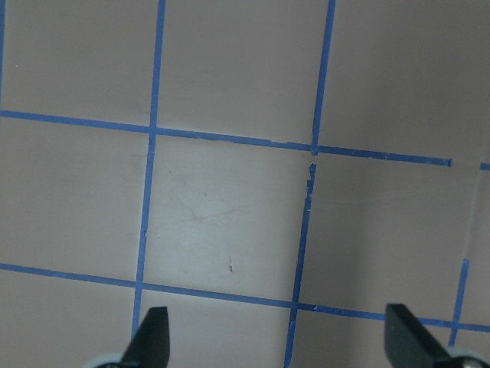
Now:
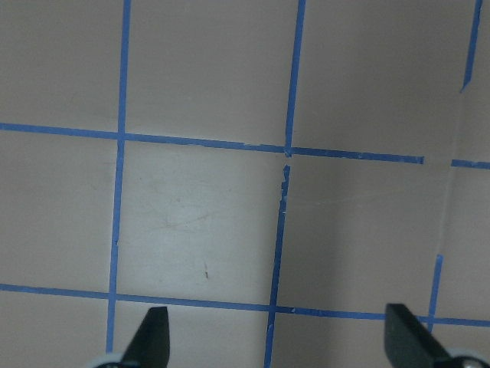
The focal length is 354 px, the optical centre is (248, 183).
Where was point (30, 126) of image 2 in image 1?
[68, 118]
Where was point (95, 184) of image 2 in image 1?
[127, 176]
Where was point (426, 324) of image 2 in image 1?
[448, 329]
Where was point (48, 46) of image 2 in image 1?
[88, 43]
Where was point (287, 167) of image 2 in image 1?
[313, 165]
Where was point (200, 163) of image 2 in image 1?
[227, 159]
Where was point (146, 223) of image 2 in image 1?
[174, 215]
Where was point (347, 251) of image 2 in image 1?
[371, 251]
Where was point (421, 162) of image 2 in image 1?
[449, 165]
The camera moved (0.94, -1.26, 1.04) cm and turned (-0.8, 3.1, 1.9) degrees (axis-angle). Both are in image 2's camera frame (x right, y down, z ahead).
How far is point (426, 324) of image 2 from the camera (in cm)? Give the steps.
Same point in image 1: (448, 329)
Lens distortion: small
Without the rotation = (448, 329) rotated by (0.8, -3.1, -1.9) degrees = (427, 313)
Parallax in y = 313 - 324 = -11 px
Pixels from centre = 313 - 183 = 130 px
Depth = (focal length * move down - pixels from centre * move ahead) / parallax = (354 * (-1.26) - 130 * 1.04) / (-11) = (-446.04 - 135.2) / (-11) = -581.24 / (-11) = 52.8 cm
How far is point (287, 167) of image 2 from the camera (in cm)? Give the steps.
Same point in image 1: (313, 165)
Lens distortion: small
Without the rotation = (313, 165) rotated by (0.8, -3.1, -1.9) degrees = (293, 158)
Parallax in y = 158 - 167 = -9 px, too small to triangulate
Depth: about 51.2 cm
